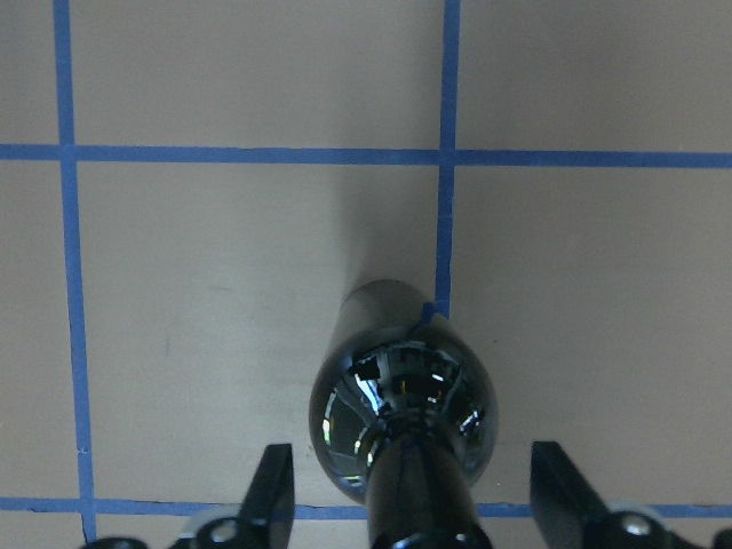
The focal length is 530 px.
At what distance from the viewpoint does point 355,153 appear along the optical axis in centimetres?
33.5

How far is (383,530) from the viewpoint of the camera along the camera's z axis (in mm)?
121

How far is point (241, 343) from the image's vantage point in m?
0.35

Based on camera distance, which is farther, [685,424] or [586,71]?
[685,424]

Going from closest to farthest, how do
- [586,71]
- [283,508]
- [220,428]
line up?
[283,508] → [586,71] → [220,428]

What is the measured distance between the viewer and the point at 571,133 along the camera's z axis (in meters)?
0.33

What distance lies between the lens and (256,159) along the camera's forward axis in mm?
335

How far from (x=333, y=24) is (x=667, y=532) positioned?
311mm

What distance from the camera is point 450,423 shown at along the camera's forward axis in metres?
0.18

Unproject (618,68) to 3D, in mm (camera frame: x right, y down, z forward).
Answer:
(154, -128, 329)

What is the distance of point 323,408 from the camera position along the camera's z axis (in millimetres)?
198

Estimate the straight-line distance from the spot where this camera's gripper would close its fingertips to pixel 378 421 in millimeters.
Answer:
24

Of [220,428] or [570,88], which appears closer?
[570,88]

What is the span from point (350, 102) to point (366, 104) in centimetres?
1.0

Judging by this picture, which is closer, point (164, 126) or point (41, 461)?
point (164, 126)

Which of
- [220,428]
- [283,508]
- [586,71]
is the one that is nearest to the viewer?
[283,508]

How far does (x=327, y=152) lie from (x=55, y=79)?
0.17m

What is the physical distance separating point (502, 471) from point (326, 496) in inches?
4.82

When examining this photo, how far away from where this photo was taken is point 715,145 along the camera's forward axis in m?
0.34

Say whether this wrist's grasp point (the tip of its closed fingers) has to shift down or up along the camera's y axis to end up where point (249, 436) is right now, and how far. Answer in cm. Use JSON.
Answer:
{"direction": "down", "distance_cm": 5.2}

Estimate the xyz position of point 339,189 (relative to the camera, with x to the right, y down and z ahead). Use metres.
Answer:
(-0.020, -0.054, 0.338)

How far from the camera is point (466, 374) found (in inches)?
7.91

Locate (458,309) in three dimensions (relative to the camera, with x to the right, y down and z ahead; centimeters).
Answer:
(5.7, 2.4, 34.9)

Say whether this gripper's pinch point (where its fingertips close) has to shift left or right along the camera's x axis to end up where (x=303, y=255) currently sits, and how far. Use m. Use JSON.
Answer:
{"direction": "left", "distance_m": 0.056}

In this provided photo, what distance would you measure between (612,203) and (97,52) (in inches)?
13.27

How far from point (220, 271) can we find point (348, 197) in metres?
0.10

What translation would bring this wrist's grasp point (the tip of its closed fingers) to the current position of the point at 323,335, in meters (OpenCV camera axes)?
(-0.044, -0.017, 0.190)
